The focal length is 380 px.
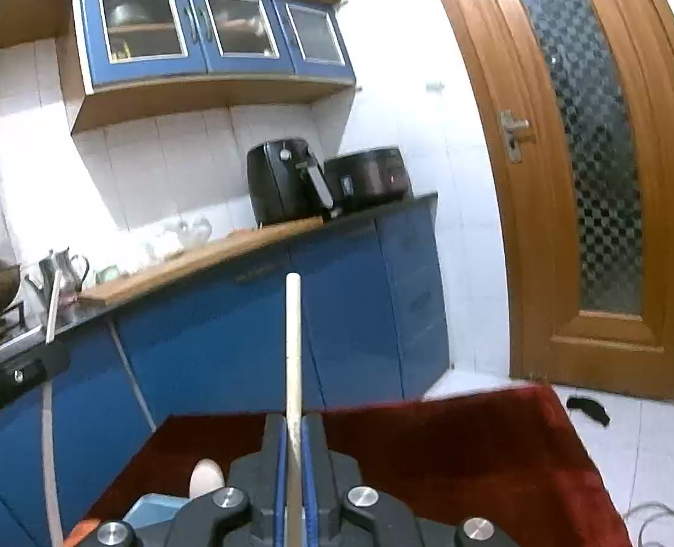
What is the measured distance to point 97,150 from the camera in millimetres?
1002

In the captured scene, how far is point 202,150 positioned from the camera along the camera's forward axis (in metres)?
1.290

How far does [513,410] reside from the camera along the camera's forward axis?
388 mm

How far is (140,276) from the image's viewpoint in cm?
74.4

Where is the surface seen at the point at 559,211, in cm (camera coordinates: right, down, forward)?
(77.5, -23.9, 113.5)

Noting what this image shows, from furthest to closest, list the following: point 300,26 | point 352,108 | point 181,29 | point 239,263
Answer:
point 352,108, point 300,26, point 181,29, point 239,263

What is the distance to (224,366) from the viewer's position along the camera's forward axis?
79.8 centimetres

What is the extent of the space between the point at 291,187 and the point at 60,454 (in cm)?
98.5

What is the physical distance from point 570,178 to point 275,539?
53.28 inches

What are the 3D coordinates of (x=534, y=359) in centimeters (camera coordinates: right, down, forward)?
(79.9, 31.0, 133.1)

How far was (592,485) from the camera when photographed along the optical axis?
0.245 meters

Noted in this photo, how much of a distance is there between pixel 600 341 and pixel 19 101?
2133mm

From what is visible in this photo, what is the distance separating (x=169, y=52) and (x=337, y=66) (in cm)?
73.0

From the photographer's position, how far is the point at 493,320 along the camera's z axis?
1443 millimetres

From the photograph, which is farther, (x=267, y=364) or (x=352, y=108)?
(x=352, y=108)

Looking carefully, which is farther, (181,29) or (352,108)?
(352,108)

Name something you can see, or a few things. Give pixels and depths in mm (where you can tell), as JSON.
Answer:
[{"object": "pale wooden chopstick", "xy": [292, 345]}, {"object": "dark red flowered cloth", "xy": [461, 456], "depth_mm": 343}, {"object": "white spoon", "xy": [205, 477], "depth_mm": 206}]

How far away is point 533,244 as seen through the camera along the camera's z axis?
4.045 feet
